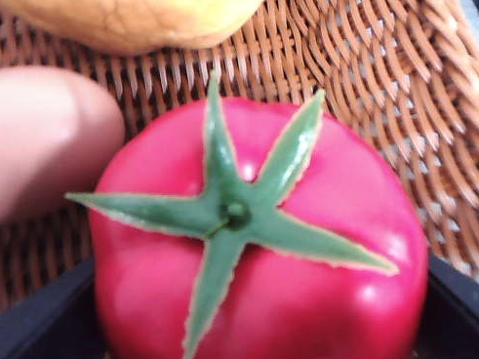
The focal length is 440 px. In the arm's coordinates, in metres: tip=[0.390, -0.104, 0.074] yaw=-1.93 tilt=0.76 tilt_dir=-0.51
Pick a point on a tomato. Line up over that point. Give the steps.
Tomato: pixel (333, 300)
Where the gripper would land: (265, 251)
Error right in the picture ≈ 0.007 m
Error up in the picture ≈ -0.015 m
Picture right, in the arm's axes = (cos(yaw), sin(yaw)) = (cos(-1.93), sin(-1.93)) = (-0.352, -0.936)
Picture up, in the arm's axes = (-sin(yaw), cos(yaw)) = (0.936, -0.352)
Move = error right · picture right + error up · picture up = 0.007 · (-0.352, -0.936) + (-0.015) · (0.936, -0.352) = (-0.017, -0.001) m
Goal = tip + move = (0.390, -0.104) + (-0.017, -0.001) = (0.373, -0.105) m
Distance to move = √((-0.017)² + (-0.001)²) = 0.017 m
Lined up before moving (within 0.02 m)? 0.017 < 0.02, so yes
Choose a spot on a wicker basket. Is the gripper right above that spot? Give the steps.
Wicker basket: pixel (412, 57)
Where the gripper would land: (265, 251)
Error right in the picture ≈ 0.047 m
Error up in the picture ≈ 0.060 m
Picture right, in the arm's axes = (cos(yaw), sin(yaw)) = (cos(-1.93), sin(-1.93)) = (-0.352, -0.936)
Picture up, in the arm's axes = (-sin(yaw), cos(yaw)) = (0.936, -0.352)
Move = error right · picture right + error up · picture up = 0.047 · (-0.352, -0.936) + 0.060 · (0.936, -0.352) = (0.040, -0.065) m
Goal = tip + move = (0.390, -0.104) + (0.040, -0.065) = (0.430, -0.169) m
Distance to move = √(0.040² + (-0.065)²) = 0.076 m
Lined up (within 0.02 m)? 0.076 ≥ 0.02, so no
